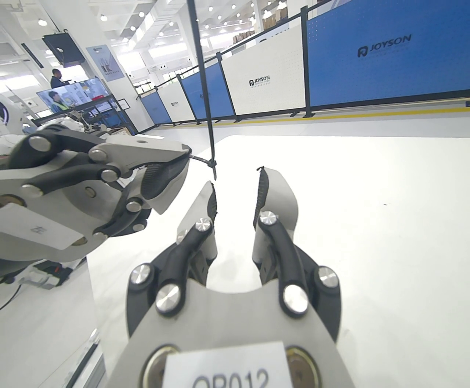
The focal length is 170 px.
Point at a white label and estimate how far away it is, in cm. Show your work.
Pixel: (260, 365)
Edge pixels: (165, 364), (287, 364)
Size in pixels = 287 - 165 = 122 px
Actual size ~ 3.2 cm
Distance from the camera = focal length * actual size / size in pixels = 170 * 3.2 / 122 = 4.5 cm
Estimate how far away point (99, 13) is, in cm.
330.1
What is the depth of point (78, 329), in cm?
93.4
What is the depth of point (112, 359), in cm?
18.8
